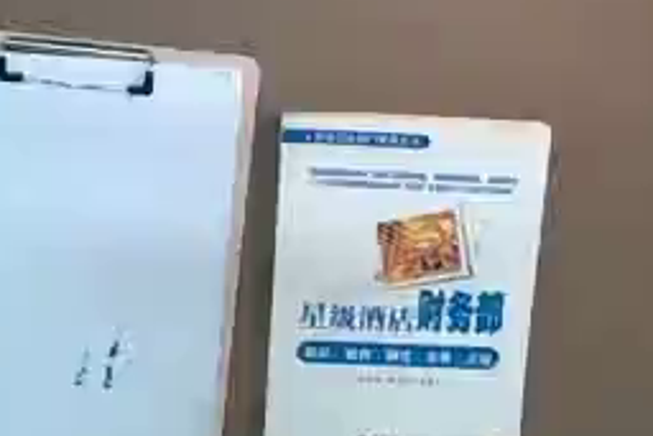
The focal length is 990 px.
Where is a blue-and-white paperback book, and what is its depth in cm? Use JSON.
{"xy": [409, 220], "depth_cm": 62.8}
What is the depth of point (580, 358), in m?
0.670
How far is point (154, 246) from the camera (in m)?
0.632
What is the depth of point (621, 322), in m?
0.666
